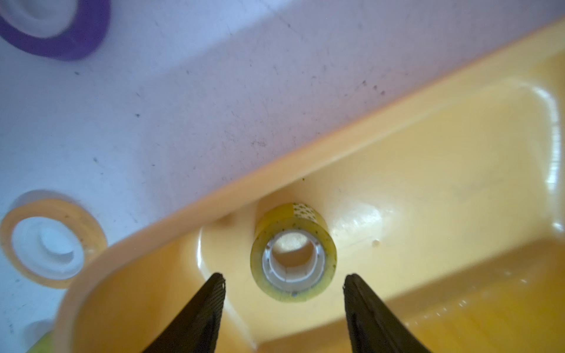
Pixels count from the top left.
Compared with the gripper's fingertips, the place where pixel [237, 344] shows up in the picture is lower.
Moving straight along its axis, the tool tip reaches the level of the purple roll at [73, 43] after 0.043 m.
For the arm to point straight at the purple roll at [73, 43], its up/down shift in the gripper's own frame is 0.097 m up.
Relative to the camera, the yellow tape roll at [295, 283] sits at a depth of 0.115 m.
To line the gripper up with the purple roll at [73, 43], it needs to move 0.095 m to the left.
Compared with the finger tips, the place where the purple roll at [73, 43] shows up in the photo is higher.
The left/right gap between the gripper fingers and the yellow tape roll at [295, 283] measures 0.007 m to the right.
